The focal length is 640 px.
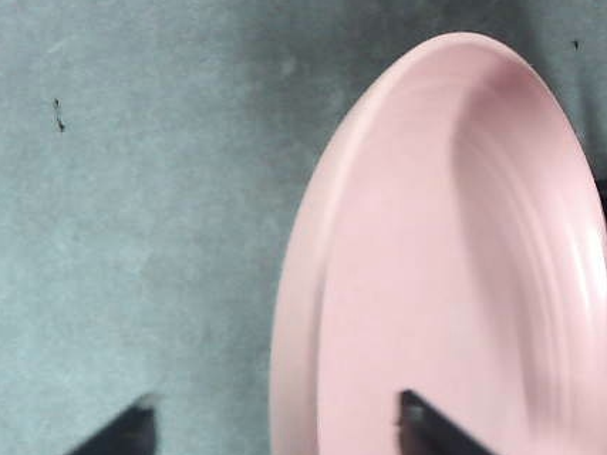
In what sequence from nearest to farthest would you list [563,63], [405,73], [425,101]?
[405,73], [425,101], [563,63]

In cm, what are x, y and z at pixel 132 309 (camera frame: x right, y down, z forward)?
(-8.1, 3.9, 30.4)

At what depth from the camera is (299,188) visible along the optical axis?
0.968 ft

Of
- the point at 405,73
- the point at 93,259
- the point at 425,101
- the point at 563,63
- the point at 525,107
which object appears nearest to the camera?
the point at 405,73

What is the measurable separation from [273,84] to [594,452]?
0.201 m

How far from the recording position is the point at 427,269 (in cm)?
21.1

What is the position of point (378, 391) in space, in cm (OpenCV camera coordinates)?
(2.1, 4.6, 18.1)

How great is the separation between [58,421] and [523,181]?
0.237 metres

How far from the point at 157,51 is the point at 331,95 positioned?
0.281 ft

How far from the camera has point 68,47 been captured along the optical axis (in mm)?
311

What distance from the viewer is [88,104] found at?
0.309m

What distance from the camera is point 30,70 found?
313 mm

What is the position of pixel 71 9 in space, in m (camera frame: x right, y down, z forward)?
(-0.111, -0.104, 0.312)

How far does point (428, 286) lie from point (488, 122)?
59 millimetres

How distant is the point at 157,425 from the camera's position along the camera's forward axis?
0.300 metres

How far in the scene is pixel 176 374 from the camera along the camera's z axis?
0.984 ft

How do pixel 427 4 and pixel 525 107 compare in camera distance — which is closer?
pixel 525 107

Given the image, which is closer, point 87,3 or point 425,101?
point 425,101

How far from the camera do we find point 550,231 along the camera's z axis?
0.244 meters

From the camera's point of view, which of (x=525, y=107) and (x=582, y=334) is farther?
(x=582, y=334)

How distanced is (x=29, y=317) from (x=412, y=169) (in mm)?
210

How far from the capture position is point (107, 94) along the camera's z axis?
0.308 m

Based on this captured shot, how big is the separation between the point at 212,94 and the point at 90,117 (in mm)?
61
